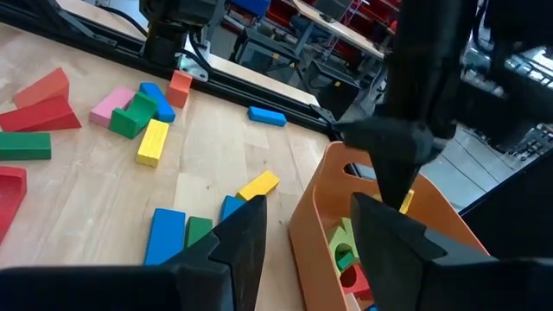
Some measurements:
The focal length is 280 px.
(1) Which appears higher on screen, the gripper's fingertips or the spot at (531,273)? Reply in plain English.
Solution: In the 2D image, the gripper's fingertips appear higher than the spot at (531,273).
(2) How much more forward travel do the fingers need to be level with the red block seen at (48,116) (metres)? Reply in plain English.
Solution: In the pointing direction, the distance still to close between the jaws and the red block seen at (48,116) is 0.187 metres.
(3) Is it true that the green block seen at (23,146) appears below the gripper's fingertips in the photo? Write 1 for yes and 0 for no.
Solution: 0.
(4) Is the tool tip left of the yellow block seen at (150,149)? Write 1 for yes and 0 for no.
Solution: 0
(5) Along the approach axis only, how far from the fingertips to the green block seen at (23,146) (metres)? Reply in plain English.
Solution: Along the tool axis, the green block seen at (23,146) sits beyond the tool tip by 0.141 metres.
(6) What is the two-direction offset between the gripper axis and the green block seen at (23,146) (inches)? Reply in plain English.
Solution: Aligning the claw with the green block seen at (23,146) in the gripper's own frame takes 9.5 inches to the left and 0.9 inches down.
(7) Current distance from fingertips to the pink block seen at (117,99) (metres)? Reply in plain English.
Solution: The distance separating the pink block seen at (117,99) from the fingertips is 0.338 metres.
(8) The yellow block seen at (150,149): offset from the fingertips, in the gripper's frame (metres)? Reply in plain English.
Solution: In the gripper frame, the offset from the fingertips to the yellow block seen at (150,149) is 0.157 metres to the left, 0.049 metres down and 0.205 metres forward.
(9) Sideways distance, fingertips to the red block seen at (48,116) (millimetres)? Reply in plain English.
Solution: The lateral offset of the red block seen at (48,116) from the gripper fingertips is 249 millimetres to the left.
